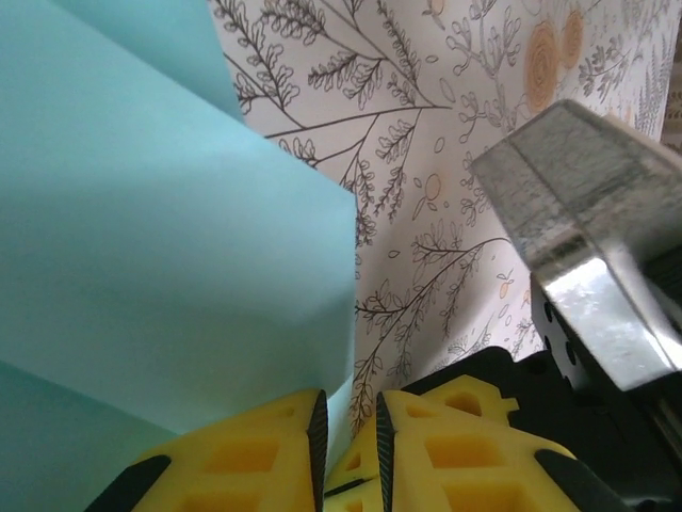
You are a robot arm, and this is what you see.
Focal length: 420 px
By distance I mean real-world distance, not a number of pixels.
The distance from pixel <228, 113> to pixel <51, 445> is 6.4 cm.
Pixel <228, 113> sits 8.1 cm from the camera.
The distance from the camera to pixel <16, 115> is 5.4 cm.
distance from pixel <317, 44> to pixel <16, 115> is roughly 6.2 cm
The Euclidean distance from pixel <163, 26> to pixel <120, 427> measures 6.8 cm.
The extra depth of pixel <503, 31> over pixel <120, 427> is 8.5 cm.
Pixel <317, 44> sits 9.3 cm from the camera.
